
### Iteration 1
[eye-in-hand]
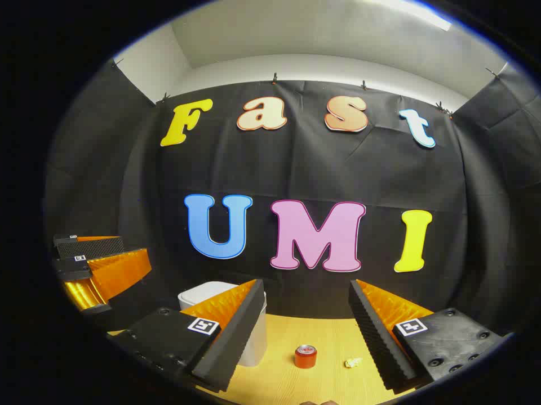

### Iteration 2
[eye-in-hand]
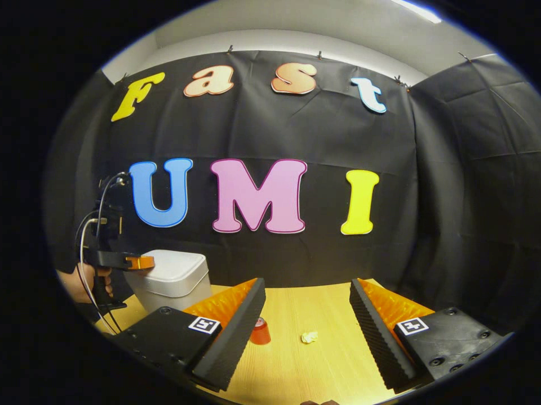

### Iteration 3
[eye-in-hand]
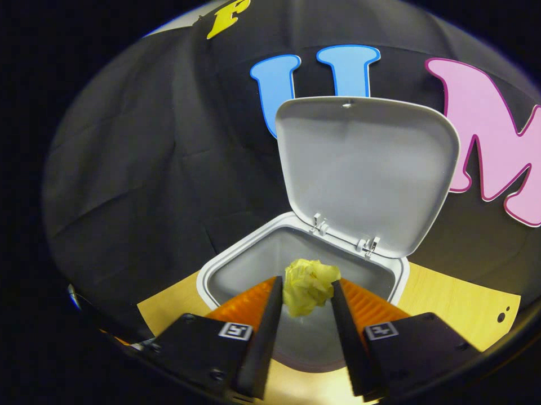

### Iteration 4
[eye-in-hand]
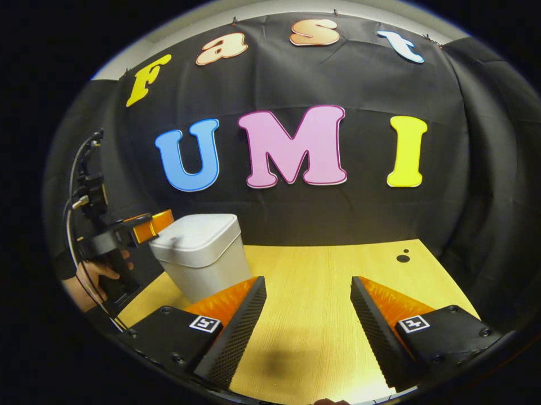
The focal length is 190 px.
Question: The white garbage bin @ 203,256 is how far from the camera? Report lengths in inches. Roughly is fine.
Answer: 13

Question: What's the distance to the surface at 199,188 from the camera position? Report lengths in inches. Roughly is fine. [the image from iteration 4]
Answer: 26

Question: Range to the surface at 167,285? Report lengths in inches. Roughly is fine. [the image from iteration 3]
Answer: 22

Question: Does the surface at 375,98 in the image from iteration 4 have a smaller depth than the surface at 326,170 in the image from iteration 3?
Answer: No.

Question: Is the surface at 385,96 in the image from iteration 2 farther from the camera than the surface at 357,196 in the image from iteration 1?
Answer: Yes.

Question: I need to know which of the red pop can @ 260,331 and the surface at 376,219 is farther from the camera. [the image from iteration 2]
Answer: surface at 376,219

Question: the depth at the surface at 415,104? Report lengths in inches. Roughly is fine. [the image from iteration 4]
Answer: 16

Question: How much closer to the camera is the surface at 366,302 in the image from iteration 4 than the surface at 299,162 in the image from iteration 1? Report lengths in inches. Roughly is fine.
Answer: 24

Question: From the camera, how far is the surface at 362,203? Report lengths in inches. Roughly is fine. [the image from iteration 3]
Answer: 7

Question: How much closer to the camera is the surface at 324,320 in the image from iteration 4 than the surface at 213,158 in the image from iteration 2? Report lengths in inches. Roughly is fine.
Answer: 11

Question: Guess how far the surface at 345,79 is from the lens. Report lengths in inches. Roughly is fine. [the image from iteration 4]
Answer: 17

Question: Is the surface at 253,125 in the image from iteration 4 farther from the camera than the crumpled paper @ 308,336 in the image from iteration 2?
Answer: Yes.

